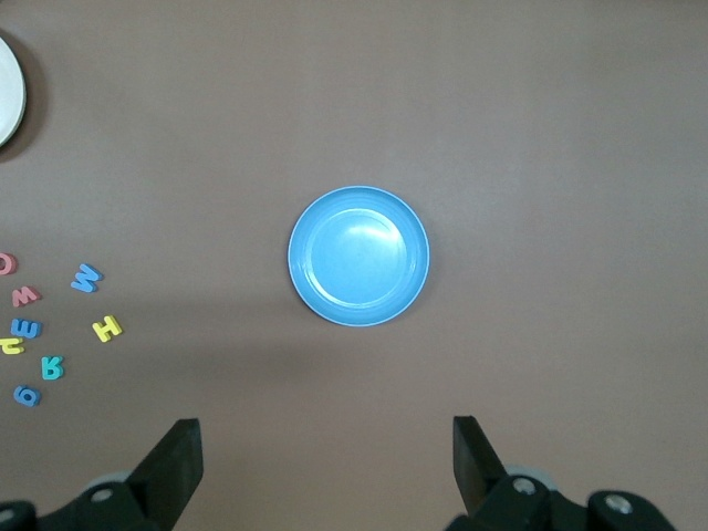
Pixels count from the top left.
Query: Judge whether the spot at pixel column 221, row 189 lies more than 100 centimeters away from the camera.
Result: no
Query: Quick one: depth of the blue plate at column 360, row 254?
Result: 62 centimeters
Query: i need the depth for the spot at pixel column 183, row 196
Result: 62 centimeters
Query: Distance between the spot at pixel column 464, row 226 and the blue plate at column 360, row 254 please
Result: 16 centimeters
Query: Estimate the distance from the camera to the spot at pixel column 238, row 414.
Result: 64 centimeters
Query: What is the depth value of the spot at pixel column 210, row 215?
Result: 62 centimeters
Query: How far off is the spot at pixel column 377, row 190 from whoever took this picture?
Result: 60 centimeters
